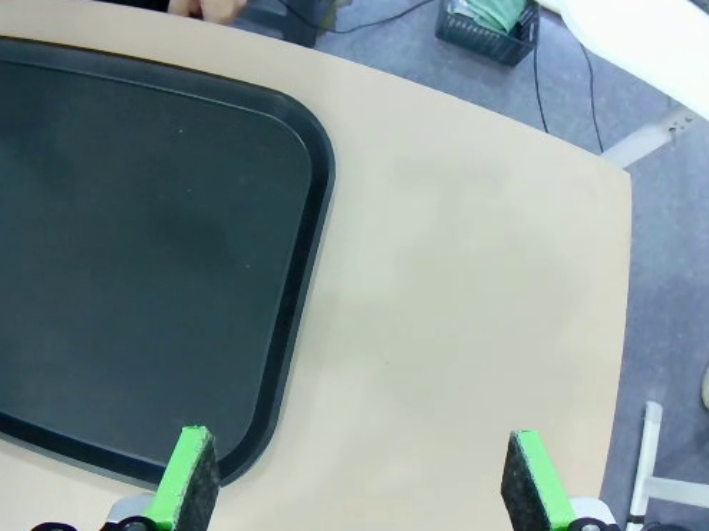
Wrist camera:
[request] I need the actual distance from pixel (x=503, y=2) to the tray seen at (x=95, y=243), not the on-screen one. In cm, please. Reply in plain English.
[reply] Straight line: 140.1 centimeters.
[request] how far is pixel (x=458, y=349) from pixel (x=577, y=224) in real life
In cm, please. Reply in plain English.
[reply] ~14.6 centimeters
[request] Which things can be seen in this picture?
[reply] In view are a table, a dark tray, two gripper fingers, a basket with green material in it, some cables, white metal legs or supports, part of a person's hand and a grey floor.
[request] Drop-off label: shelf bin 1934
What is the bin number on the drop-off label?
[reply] The drop-off label gives bin number 1934.
[request] Let me know the depth of the tray seen at (x=95, y=243). In cm, please. Reply in plain English.
[reply] Somewhere near 30.3 centimeters.
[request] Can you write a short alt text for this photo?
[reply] A wrist camera view looks down on a pale tabletop holding an empty dark tray, with green-edged gripper fingers at the bottom.
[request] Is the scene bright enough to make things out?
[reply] Yes, the scene is evenly lit and the main things are easy to make out.
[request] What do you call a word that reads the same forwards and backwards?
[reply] A palindrome
